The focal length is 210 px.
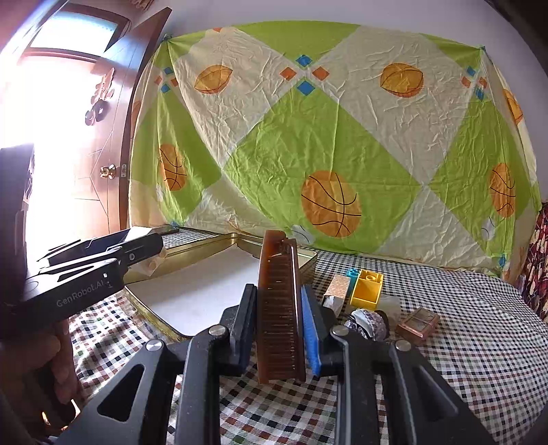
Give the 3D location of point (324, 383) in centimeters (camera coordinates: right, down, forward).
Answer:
(4.3, 13.2, 15.0)

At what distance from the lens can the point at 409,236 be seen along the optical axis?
1.471 ft

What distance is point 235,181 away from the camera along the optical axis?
1.864 ft

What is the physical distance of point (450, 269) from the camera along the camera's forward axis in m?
0.420

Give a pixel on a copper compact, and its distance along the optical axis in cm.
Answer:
(418,326), 20.3 cm

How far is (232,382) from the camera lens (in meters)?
0.144

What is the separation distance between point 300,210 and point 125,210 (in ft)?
2.318

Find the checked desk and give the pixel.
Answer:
[479,359]

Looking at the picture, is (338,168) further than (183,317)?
Yes

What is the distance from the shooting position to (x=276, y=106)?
0.478m

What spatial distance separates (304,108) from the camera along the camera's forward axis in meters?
0.461

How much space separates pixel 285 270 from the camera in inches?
4.94

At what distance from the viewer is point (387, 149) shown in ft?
1.395

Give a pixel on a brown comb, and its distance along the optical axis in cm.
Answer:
[279, 308], 10.9 cm

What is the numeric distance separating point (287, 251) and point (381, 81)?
0.549 metres

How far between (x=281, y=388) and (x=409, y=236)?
0.464 meters

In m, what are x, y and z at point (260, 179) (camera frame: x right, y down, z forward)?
(-0.043, -0.146, 0.535)

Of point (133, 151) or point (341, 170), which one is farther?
point (133, 151)

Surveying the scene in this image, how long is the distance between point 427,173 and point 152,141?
2.891ft
